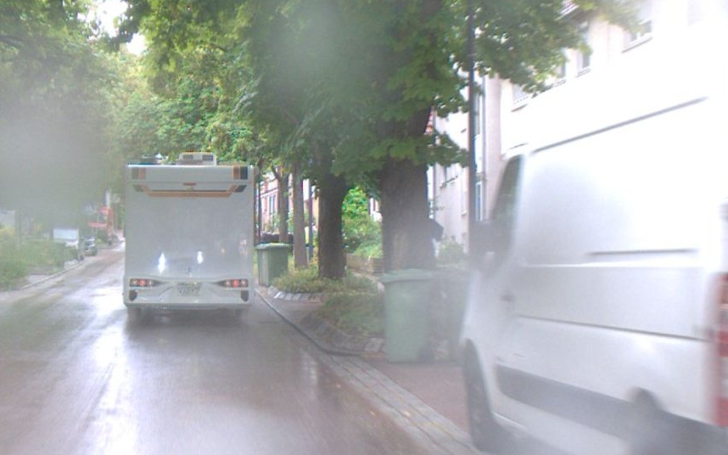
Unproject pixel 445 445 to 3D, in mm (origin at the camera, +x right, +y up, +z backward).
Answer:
(596, -1546, -10368)

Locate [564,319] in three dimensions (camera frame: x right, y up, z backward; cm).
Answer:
(116, -51, -816)

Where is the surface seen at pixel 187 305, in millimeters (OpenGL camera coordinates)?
(-2946, -1236, -22658)

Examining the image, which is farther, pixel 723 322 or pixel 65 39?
pixel 65 39

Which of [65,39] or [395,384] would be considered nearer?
[395,384]

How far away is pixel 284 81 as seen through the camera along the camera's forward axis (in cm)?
3043

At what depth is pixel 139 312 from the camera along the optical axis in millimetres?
22640

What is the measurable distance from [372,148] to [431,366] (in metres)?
5.12

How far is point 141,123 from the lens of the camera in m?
54.9

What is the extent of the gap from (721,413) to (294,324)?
1725 cm

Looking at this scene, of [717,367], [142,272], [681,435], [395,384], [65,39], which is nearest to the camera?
[717,367]

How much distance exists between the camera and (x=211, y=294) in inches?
896

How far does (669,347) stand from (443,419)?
5.54m

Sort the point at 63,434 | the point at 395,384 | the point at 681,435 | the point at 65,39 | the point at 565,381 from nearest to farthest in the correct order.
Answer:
the point at 681,435, the point at 565,381, the point at 63,434, the point at 395,384, the point at 65,39

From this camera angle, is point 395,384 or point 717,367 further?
point 395,384

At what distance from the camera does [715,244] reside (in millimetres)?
5987

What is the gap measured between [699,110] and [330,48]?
14.9m

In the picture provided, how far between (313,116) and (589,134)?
2162 centimetres

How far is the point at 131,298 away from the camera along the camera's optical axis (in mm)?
22456

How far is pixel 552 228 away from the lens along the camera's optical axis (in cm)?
837

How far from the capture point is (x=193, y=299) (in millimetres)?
22663

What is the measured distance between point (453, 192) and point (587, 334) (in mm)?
41547

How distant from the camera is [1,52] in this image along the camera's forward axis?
28.2 m
